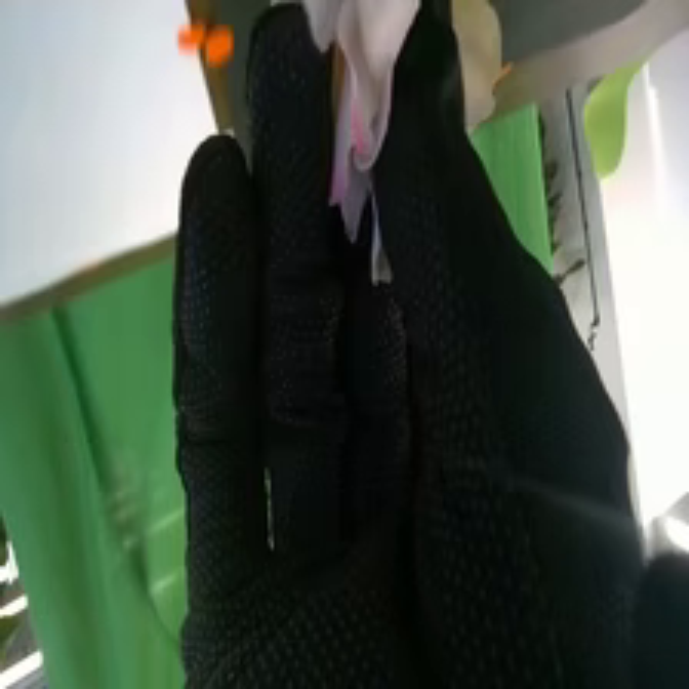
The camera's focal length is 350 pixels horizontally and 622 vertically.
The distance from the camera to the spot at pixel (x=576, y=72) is 435 millimetres.
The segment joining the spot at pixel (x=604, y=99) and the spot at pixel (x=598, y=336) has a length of 1005 millimetres.
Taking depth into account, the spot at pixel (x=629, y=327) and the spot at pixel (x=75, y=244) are 3385 millimetres apart.
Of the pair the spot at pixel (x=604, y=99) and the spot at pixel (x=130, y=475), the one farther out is the spot at pixel (x=604, y=99).
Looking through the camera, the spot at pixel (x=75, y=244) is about 275 millimetres away.
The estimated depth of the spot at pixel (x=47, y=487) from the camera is 1053 millimetres.
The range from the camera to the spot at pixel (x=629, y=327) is 2667 millimetres.
